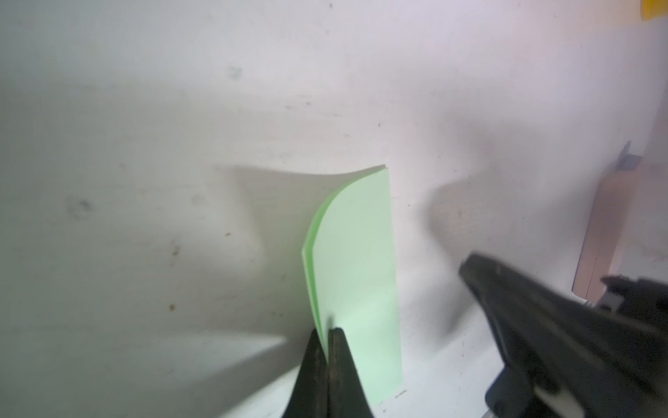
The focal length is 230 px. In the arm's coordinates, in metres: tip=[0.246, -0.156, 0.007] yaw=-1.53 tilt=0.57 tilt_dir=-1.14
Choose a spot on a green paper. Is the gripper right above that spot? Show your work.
Green paper: pixel (349, 247)
Spot straight below the gripper: (325, 331)
Error right in the image ~ 0.010 m
Error up in the image ~ 0.035 m
Image right, in the arm's axes = (cos(yaw), sin(yaw)) = (cos(-1.53), sin(-1.53)) = (0.041, -0.999)
Image up, in the arm's axes = (-sin(yaw), cos(yaw)) = (0.999, 0.041)
Move = error right * image right + error up * image up = 0.010 * (0.041, -0.999) + 0.035 * (0.999, 0.041) = (0.035, -0.009) m
Goal = tip + move = (0.246, -0.156) + (0.035, -0.009) = (0.281, -0.165) m
Distance to move = sqrt(0.035**2 + (-0.009)**2) = 0.036 m
Lined up (within 0.02 m)? 0.036 >= 0.02, so no
